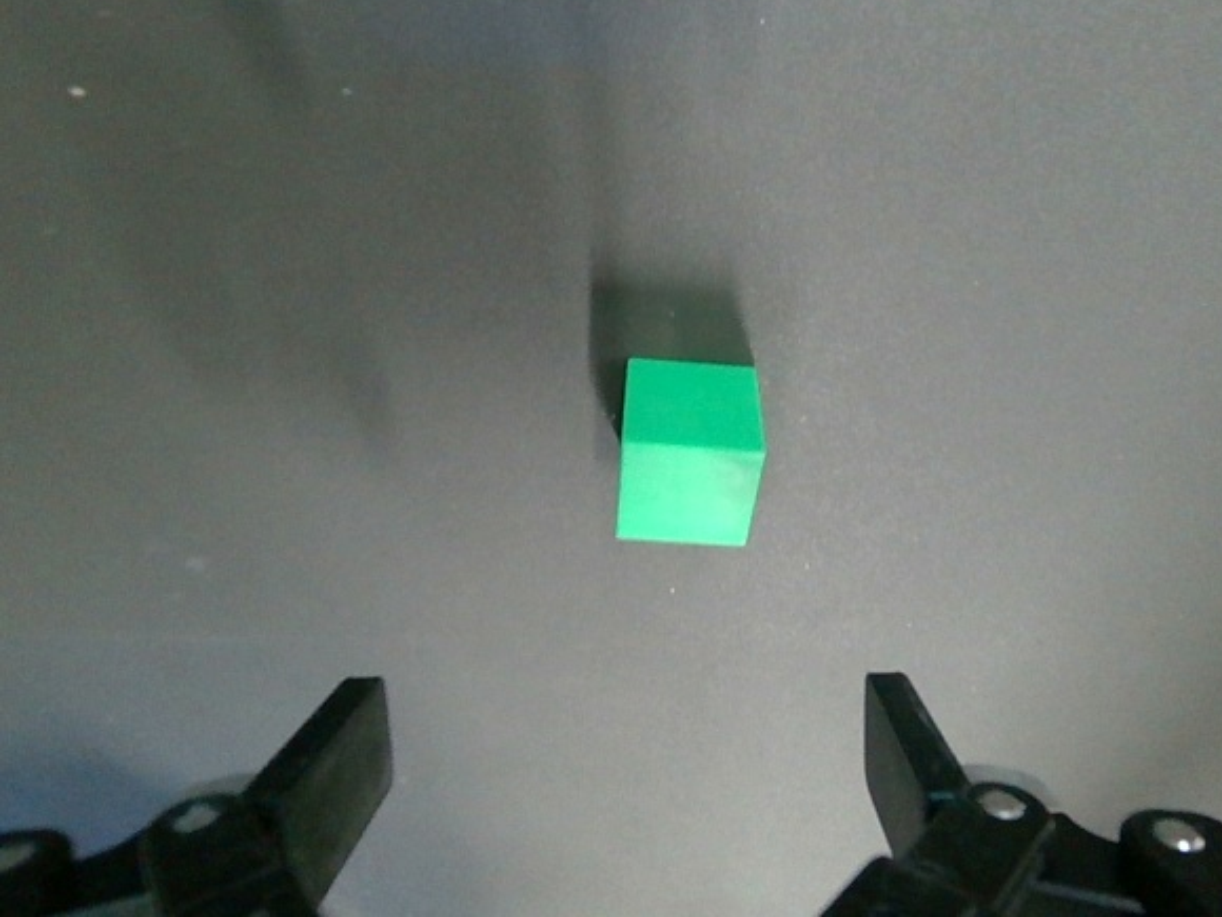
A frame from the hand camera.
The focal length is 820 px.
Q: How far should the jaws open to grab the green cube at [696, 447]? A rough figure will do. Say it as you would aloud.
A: Three centimetres.
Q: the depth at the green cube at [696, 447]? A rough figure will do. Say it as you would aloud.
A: Twenty centimetres.
